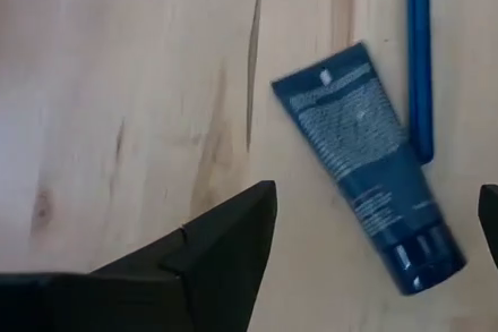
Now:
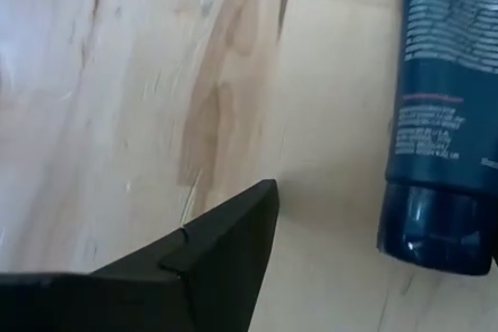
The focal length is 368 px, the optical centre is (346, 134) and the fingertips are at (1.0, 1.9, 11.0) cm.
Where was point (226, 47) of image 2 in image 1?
[213, 164]
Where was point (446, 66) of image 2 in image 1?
[360, 170]
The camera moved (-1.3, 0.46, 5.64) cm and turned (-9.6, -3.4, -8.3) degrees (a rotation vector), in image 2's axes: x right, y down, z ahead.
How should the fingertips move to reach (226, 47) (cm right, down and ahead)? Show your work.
In image 1: (213, 164)
Lens distortion: small
Corrected for the turn = (213, 164) rotated by (9.6, 3.4, 8.3) degrees = (238, 85)
Disparity in y = 85 - 47 = 38 px
Pixels from centre = 85 - 134 = -49 px
Depth = (focal length · move down - pixels from centre · move ahead) / disparity = (368 · 0.46 - (-49) · 5.64) / 38 = (169.28 - (-276.36)) / 38 = 445.64 / 38 = 11.7 cm
Right of the camera = (x - centre x) · depth / focal length = (226 - 346) · 11.7 / 368 = -3.8 cm
Down from the camera = (y - centre y) · depth / focal length = (47 - 134) · 11.7 / 368 = -2.8 cm
Offset = (right, down, depth) - fingertips = (-3.8, -2.8, 11.7) - (1.0, 1.9, 11.0) = (-4.8, -4.7, 0.7) cm
Would the fingertips close on that exact spot? no
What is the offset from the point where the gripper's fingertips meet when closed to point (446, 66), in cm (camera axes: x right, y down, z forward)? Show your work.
In image 1: (360, 170)
Lens distortion: small
Corrected for the turn = (360, 170) rotated by (9.6, 3.4, 8.3) degrees = (381, 112)
Disparity in x = 381 - 446 = -65 px
Pixels from centre = 381 - 346 = 35 px
Depth = (focal length · move right - pixels from centre · move ahead) / disparity = (368 · (-1.3) - 35 · 5.64) / (-65) = (-478.4 - 197.4) / (-65) = -675.8 / (-65) = 10.4 cm
Right of the camera = (x - centre x) · depth / focal length = (446 - 346) · 10.4 / 368 = 2.8 cm
Down from the camera = (y - centre y) · depth / focal length = (66 - 134) · 10.4 / 368 = -1.9 cm
Offset = (right, down, depth) - fingertips = (2.8, -1.9, 10.4) - (1.0, 1.9, 11.0) = (1.8, -3.8, -0.6) cm
Would the fingertips close on that exact spot? no
